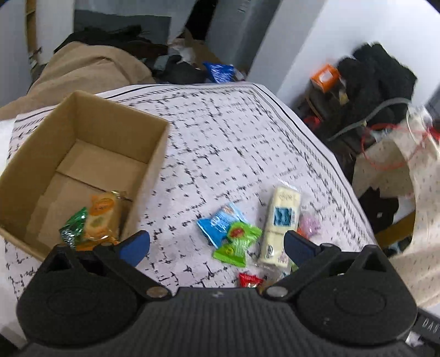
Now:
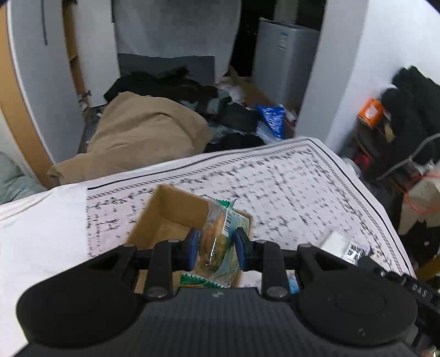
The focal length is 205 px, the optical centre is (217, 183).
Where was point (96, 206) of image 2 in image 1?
[19, 137]
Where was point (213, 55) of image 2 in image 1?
[170, 16]
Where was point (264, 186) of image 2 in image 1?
[195, 115]
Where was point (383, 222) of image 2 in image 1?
[333, 169]
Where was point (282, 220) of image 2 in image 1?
[213, 149]
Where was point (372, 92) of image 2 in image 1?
[329, 59]
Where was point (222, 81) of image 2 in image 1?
[175, 42]
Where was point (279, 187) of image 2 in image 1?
[213, 118]
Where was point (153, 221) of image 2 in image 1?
[65, 136]
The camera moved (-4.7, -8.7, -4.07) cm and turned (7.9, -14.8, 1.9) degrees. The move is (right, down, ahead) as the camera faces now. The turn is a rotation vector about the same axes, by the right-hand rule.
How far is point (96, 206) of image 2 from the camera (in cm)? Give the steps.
Match in image 1: (19, 137)
Lens distortion: too large to triangulate
Depth ≈ 38.1 cm
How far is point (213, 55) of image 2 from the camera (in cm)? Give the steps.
Match in image 1: (170, 16)
Lens distortion: too large to triangulate
Depth ≈ 159.9 cm
